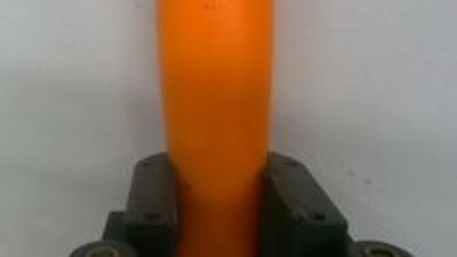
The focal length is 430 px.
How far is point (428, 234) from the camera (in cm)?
11.0
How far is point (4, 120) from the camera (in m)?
0.119
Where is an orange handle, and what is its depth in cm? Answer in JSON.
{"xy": [214, 57], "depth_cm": 7.9}
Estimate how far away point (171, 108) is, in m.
0.085
